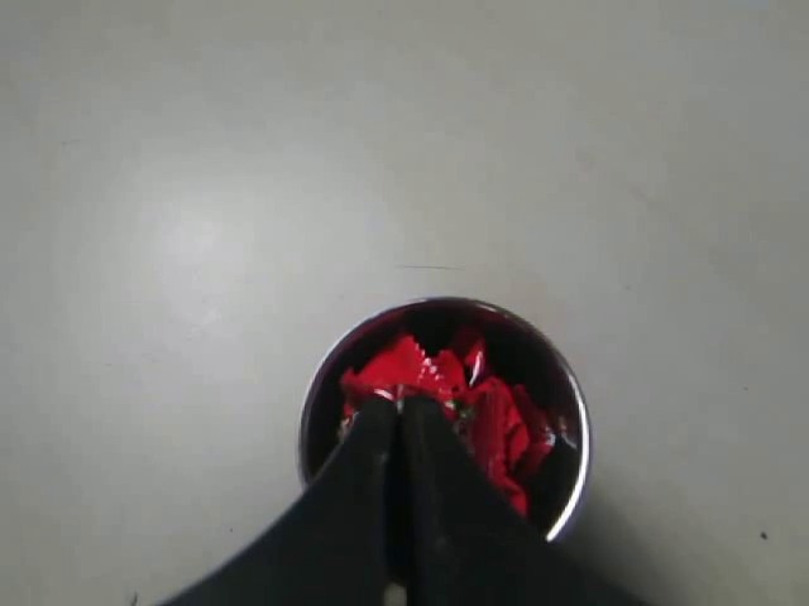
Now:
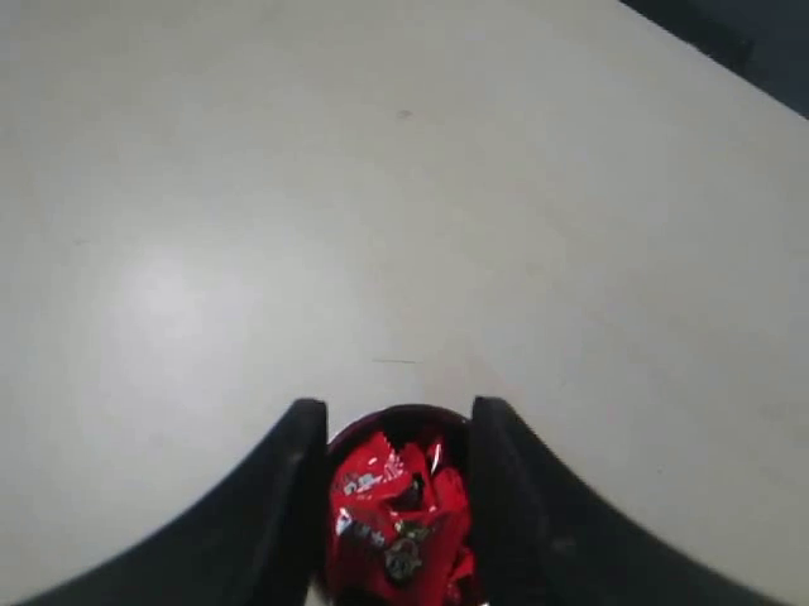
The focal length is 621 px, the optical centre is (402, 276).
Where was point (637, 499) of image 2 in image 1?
[714, 416]
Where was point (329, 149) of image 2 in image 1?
[345, 31]
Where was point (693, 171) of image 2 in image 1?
[779, 39]
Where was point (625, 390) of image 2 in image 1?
[697, 292]
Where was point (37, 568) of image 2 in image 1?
[19, 490]
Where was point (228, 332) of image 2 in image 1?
[231, 235]
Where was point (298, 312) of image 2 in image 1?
[310, 211]
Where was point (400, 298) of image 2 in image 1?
[427, 194]
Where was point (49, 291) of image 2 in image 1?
[35, 193]
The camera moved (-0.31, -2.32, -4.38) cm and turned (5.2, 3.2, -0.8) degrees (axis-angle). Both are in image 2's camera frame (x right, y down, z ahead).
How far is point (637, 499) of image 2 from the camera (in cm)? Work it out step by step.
In image 1: (714, 416)
Lens distortion: small
With the camera's turn undone = (714, 416) rotated by (-5.2, -3.2, 0.8) degrees = (676, 476)
Shift in x = 676 - 637 = 39 px
Pixels from centre = 676 - 402 = 274 px
Depth = (focal length * move right - pixels from centre * move ahead) / shift = (621 * (-0.31) - 274 * (-4.38)) / 39 = (-192.51 - (-1200.12)) / 39 = 1007.61 / 39 = 25.8 cm
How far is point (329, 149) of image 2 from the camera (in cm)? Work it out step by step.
In image 1: (345, 31)
Lens distortion: small
With the camera's turn undone = (345, 31) rotated by (-5.2, -3.2, 0.8) degrees = (315, 92)
Shift in y = 92 - 149 = -57 px
Pixels from centre = 92 - 276 = -184 px
Depth = (focal length * move down - pixels from centre * move ahead) / shift = (621 * (-2.32) - (-184) * (-4.38)) / (-57) = (-1440.72 - 805.92) / (-57) = -2246.64 / (-57) = 39.4 cm
